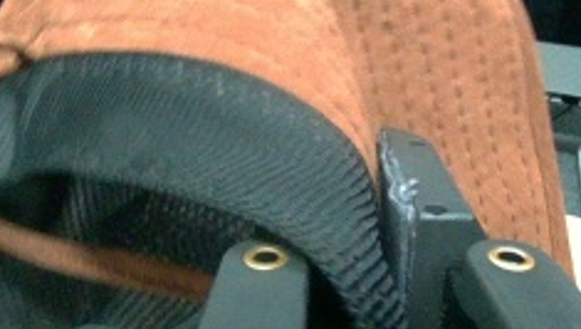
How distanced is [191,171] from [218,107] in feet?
0.04

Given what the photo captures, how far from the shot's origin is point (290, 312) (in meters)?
0.07

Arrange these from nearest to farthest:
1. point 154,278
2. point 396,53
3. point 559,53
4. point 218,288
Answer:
point 218,288 → point 154,278 → point 396,53 → point 559,53

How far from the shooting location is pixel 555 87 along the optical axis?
164.3 cm

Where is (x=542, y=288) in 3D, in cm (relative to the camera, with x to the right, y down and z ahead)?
(3.2, 1.5, 6.7)

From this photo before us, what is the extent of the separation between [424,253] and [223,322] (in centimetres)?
3.3

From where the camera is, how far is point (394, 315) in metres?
0.08

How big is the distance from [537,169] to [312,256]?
0.11 meters

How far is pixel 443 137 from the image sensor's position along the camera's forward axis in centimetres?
15.8

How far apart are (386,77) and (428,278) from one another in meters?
0.08

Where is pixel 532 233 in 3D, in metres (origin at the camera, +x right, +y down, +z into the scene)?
(0.074, 0.021, 0.162)

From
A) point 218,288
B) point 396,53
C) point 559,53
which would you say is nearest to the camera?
point 218,288

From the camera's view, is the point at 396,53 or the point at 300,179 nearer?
the point at 300,179

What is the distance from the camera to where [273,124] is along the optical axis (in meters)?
0.09

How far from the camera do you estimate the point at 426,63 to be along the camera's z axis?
155mm

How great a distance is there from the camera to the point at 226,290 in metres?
0.07

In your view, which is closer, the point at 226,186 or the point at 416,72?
the point at 226,186

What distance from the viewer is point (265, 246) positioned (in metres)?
0.08

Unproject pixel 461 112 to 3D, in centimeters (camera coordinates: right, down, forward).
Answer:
(5.1, -1.5, 15.8)

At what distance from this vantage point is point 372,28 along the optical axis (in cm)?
14.8

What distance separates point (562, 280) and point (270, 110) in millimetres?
49

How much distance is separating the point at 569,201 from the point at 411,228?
1685 mm

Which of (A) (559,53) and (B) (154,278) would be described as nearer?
(B) (154,278)
